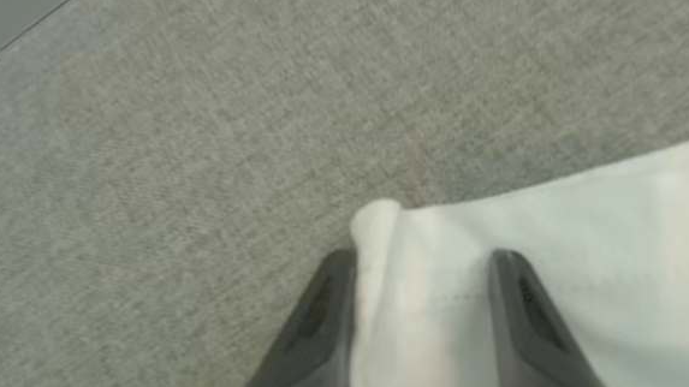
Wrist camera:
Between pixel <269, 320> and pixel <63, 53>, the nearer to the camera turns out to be pixel <269, 320>.
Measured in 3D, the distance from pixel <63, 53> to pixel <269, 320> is seven centimetres.
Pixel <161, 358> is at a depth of ten centimetres.
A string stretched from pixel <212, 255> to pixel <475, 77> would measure six centimetres.
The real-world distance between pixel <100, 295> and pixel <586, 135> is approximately nine centimetres.
